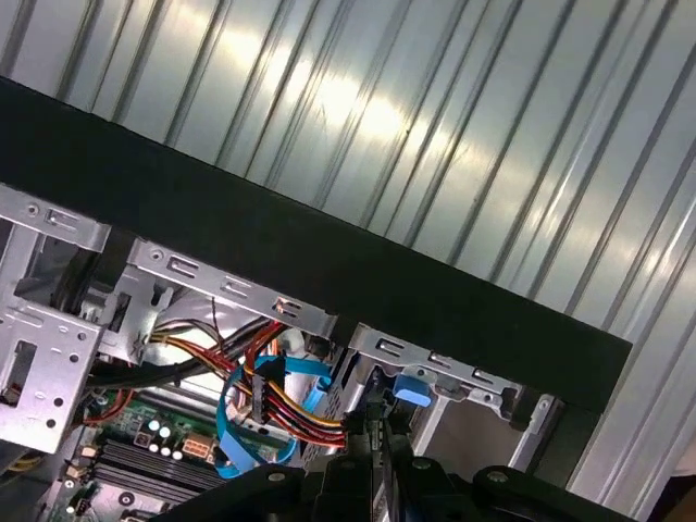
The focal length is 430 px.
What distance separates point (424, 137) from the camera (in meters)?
0.341

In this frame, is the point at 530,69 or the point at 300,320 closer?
the point at 300,320

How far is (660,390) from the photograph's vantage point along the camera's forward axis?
0.396 meters

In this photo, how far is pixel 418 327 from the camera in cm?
17.8

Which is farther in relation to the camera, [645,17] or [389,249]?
[645,17]

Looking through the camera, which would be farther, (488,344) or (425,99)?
(425,99)

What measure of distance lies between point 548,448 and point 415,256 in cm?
10.9

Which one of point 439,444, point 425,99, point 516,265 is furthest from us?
point 516,265

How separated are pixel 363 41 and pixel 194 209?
231mm

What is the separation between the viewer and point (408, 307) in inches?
6.96

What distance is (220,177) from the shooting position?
0.527ft

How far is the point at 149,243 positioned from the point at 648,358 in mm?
428

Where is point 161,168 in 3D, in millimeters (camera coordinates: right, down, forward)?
(-69, -36, 158)

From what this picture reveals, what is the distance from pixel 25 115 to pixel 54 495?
12.67 inches

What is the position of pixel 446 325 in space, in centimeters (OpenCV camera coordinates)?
(4.1, 2.5, 18.0)

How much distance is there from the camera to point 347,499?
0.092 m

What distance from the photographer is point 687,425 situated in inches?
15.94

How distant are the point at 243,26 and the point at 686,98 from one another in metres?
0.367

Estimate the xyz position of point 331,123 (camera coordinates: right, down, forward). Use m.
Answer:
(-0.013, -0.110, 0.330)

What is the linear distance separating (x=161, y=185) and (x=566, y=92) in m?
0.330

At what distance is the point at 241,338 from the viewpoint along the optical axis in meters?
0.281

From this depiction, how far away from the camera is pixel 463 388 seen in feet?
0.661

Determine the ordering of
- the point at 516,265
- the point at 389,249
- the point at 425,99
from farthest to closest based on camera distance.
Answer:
the point at 516,265 → the point at 425,99 → the point at 389,249
